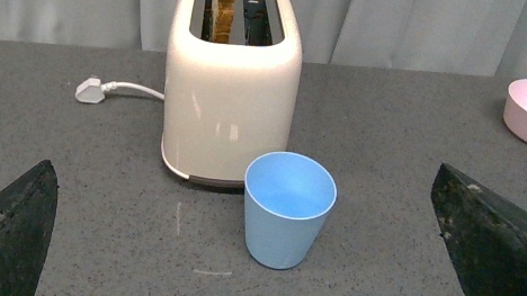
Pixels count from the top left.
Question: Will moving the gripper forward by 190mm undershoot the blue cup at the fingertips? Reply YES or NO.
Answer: YES

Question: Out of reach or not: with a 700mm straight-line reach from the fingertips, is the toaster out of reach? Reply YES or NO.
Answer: NO

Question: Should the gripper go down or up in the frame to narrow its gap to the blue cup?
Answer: down

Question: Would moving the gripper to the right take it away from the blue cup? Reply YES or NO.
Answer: NO

